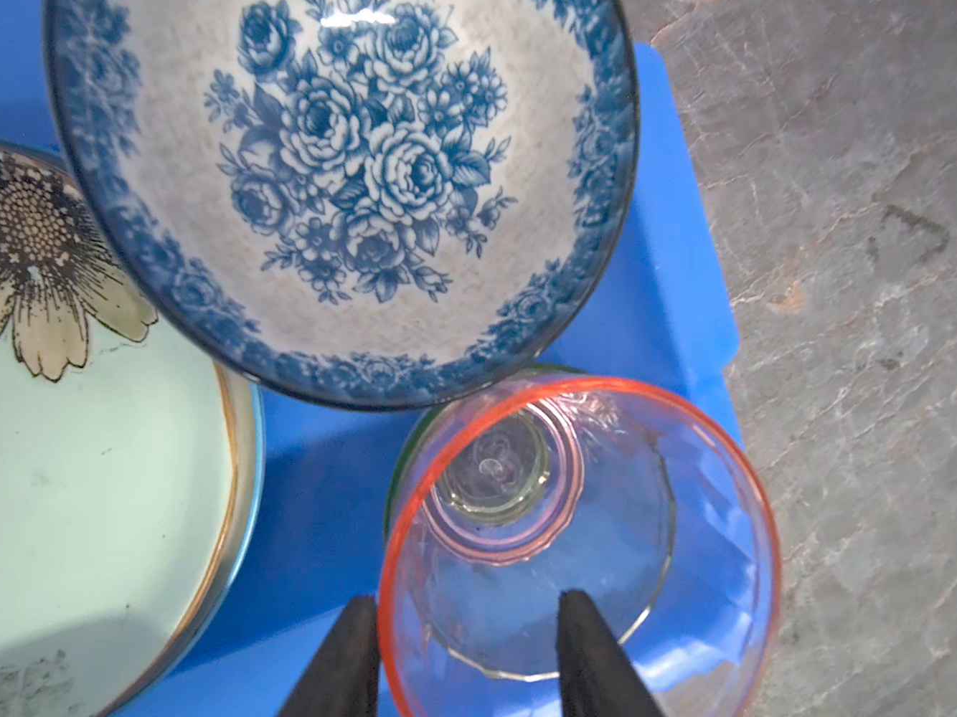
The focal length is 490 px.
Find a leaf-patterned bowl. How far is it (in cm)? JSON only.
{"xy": [347, 109], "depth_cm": 13.9}
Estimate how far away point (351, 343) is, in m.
0.12
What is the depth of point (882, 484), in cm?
25.6
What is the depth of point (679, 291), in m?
0.14
